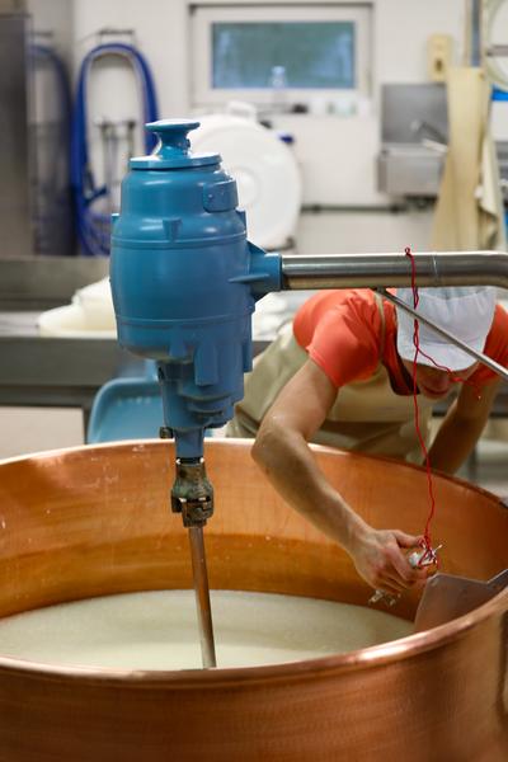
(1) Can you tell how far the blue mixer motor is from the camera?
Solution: around 3.07 metres
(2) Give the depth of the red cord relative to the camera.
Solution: around 3.87 metres
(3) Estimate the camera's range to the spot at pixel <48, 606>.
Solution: around 4.29 metres
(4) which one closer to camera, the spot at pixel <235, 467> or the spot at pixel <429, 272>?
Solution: the spot at pixel <429, 272>
